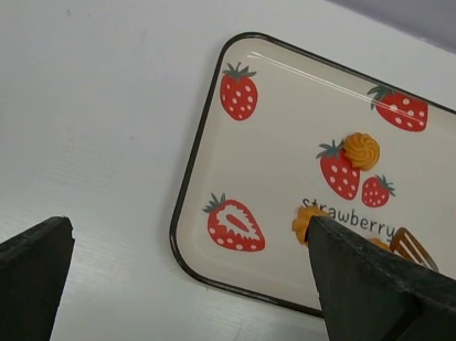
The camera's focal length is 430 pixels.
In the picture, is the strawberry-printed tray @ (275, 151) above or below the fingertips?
above
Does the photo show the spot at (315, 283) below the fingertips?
yes
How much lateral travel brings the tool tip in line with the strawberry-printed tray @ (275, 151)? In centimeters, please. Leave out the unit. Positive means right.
+7.6
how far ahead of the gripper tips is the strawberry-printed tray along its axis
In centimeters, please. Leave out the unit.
21.3
